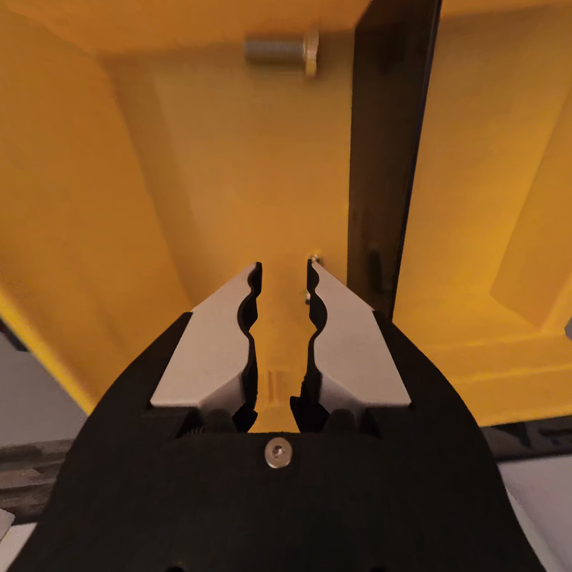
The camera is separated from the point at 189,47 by 12.0 cm.
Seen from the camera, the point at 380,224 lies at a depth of 12.0 cm.
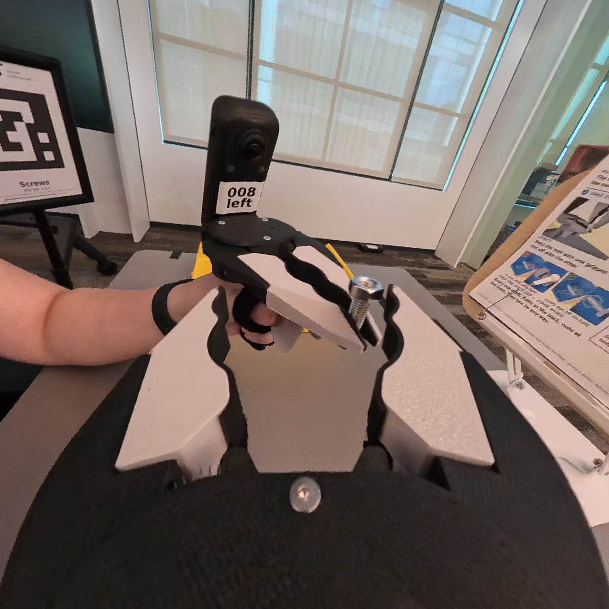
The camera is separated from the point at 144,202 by 249.7 cm.
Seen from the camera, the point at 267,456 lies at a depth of 30.4 cm.
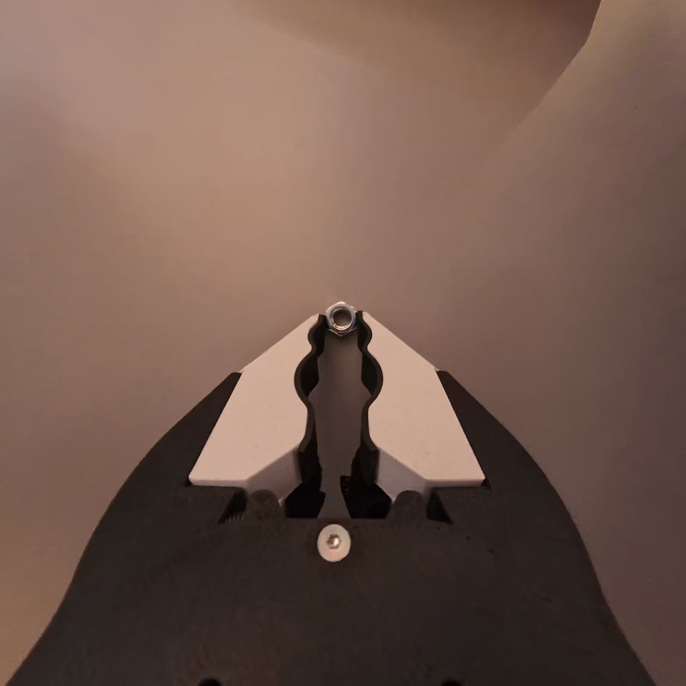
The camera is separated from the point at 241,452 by 7.0 cm.
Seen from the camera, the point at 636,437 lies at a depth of 15.6 cm.
